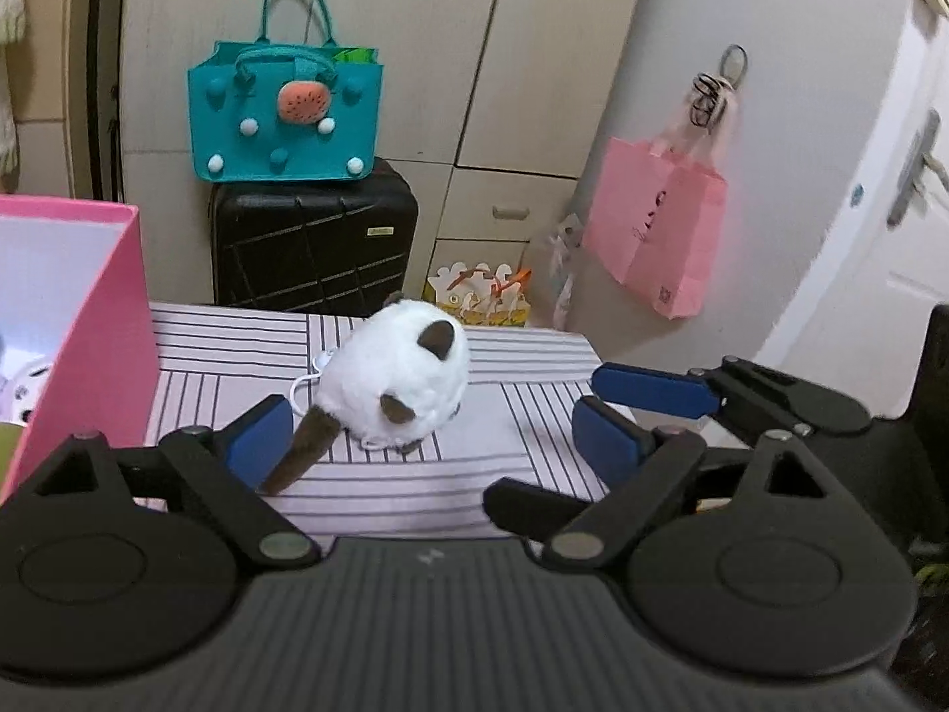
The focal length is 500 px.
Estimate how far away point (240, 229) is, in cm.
75.7
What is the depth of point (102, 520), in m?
0.056
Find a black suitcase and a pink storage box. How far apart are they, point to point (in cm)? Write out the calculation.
Black suitcase: pixel (291, 246), depth ≈ 80.1 cm
Pink storage box: pixel (50, 276), depth ≈ 21.3 cm
Offset across the image ≈ 6.4 cm
Depth offset = 80.1 - 21.3 = 58.8 cm
Straight-line distance = √(offset across the image² + depth offset²) = √(6.4² + 58.8²) = 59.1 cm
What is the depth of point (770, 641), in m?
0.033
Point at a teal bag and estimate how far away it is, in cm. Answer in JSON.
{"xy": [273, 110], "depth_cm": 69.8}
